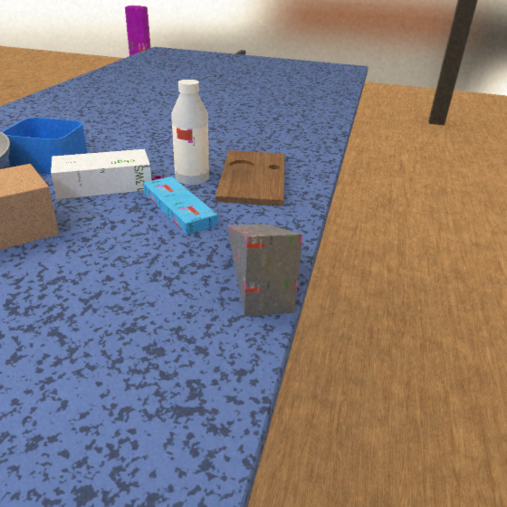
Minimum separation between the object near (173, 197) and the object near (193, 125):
19 mm
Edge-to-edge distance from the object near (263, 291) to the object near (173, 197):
12 mm
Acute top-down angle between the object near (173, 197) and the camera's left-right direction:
56 deg
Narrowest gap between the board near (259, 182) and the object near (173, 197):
32 mm
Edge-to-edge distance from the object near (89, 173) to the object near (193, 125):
42 mm
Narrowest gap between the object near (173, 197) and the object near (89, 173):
5 mm
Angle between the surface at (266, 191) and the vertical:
90 deg
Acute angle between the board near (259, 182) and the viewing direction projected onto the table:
2 deg
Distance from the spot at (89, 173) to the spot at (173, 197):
132 mm
